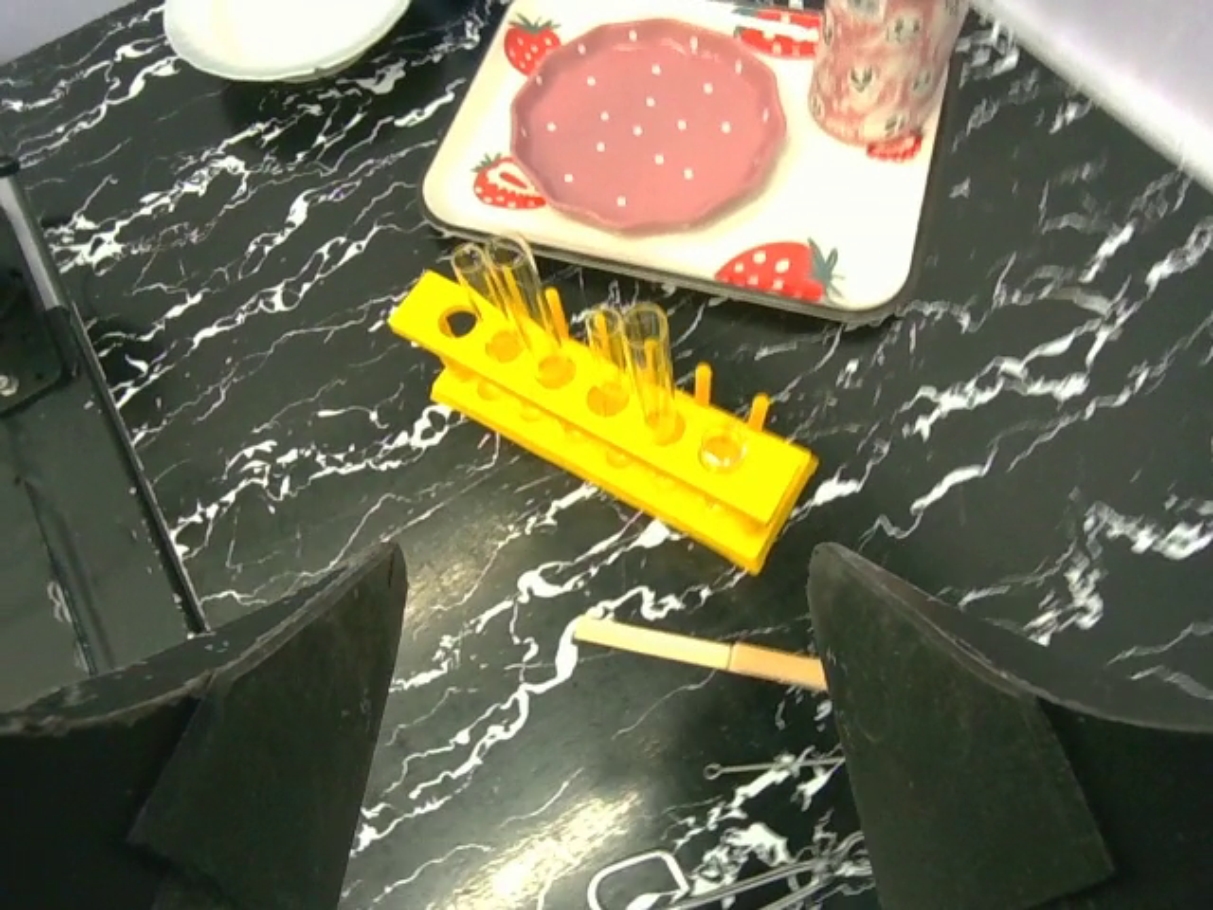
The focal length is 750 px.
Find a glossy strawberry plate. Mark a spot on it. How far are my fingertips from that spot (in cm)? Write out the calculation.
Where the fingertips would meet: at (605, 560), depth ≈ 14.9 cm
Glossy strawberry plate: at (651, 127), depth ≈ 53.8 cm
Forward = object depth − fingertip depth = 53.8 − 14.9 = 38.9 cm
Right of the fingertips ≈ 2.9 cm
Down from the fingertips ≈ -26.3 cm
Distance = √(forward² + right² + down²) = √(38.9² + 2.9² + (-26.3)²) = 47.0 cm
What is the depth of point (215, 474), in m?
0.481
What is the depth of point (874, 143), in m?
0.521
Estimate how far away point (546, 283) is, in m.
0.513
